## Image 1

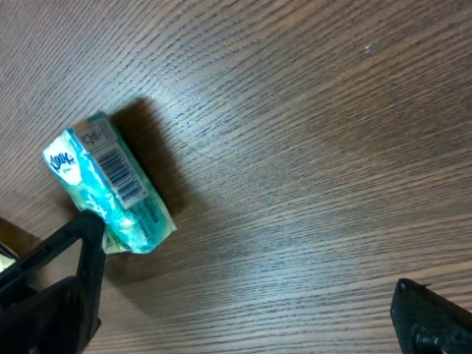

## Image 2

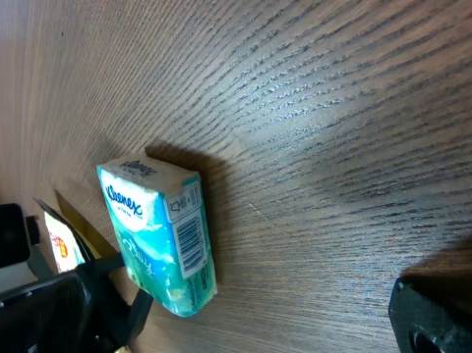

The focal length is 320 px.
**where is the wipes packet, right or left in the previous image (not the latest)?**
left

